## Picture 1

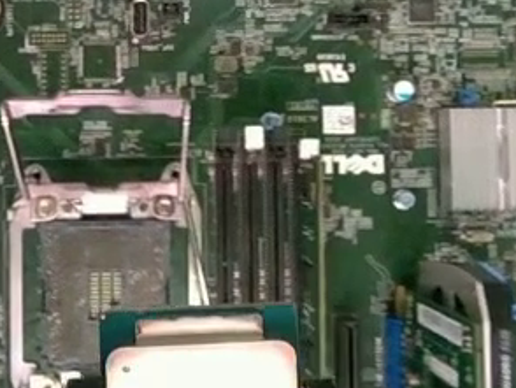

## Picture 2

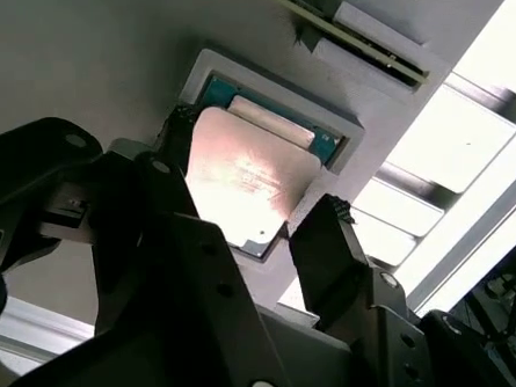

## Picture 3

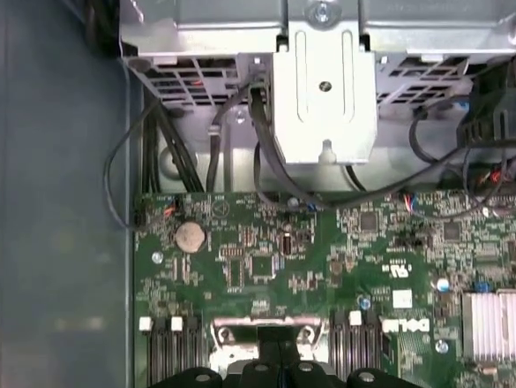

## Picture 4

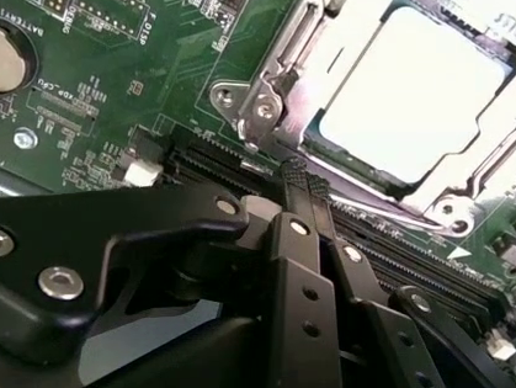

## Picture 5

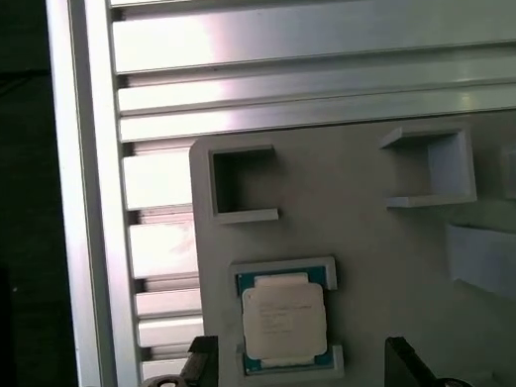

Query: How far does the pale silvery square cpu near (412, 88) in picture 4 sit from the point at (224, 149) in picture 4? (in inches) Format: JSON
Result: {"value_in": 2.4}
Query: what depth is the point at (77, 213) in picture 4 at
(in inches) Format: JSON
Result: {"value_in": 3.4}
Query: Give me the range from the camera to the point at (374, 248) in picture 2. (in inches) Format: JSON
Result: {"value_in": 7.7}
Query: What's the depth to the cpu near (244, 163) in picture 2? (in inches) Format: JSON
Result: {"value_in": 5.7}
